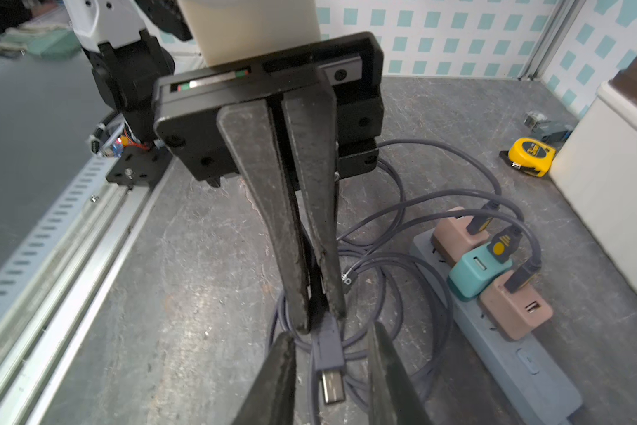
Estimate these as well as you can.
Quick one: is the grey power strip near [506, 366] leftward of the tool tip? no
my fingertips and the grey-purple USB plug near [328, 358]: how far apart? approx. 8mm
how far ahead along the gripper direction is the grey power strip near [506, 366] approx. 87mm
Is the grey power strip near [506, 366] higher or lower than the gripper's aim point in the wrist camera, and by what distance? down by 136mm
